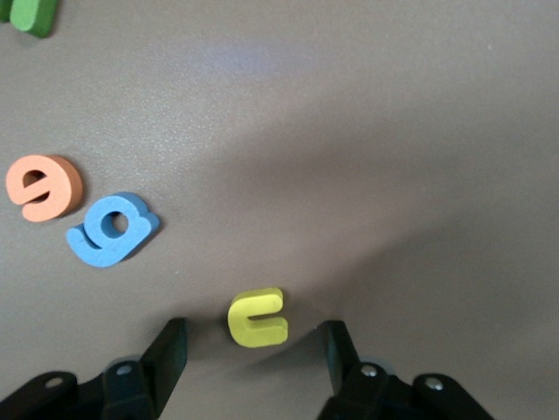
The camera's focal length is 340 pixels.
breadth of the orange letter at x=44, y=186 (millimeters) = 28
